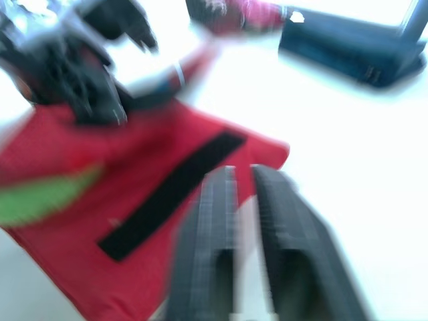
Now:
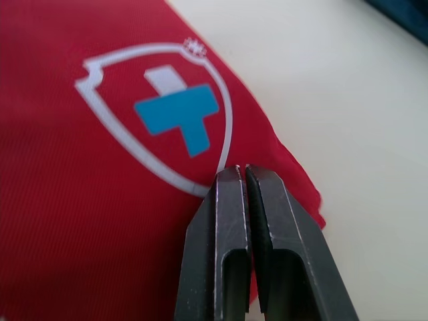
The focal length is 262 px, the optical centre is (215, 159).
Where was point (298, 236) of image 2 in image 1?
on the gripper
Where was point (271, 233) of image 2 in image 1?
on the gripper
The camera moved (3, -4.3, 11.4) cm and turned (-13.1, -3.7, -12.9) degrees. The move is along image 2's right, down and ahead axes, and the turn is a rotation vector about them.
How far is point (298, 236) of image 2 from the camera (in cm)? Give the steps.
Match in image 1: it moves with the camera, so can't triangulate
Depth by eye: about 6.0 cm
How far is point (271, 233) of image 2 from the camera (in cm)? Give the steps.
Match in image 1: it moves with the camera, so can't triangulate
Depth by eye: about 6.0 cm
